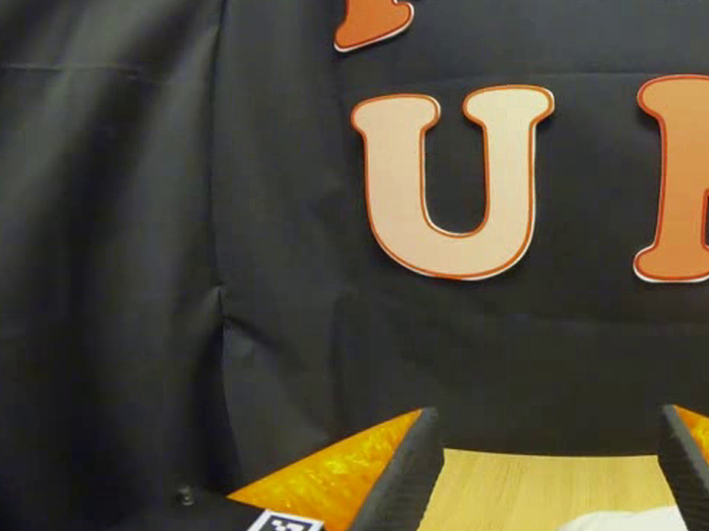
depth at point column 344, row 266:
27 inches
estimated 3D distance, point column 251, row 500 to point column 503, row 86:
21 inches
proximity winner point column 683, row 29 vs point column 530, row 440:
point column 683, row 29
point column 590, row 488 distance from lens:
20 inches
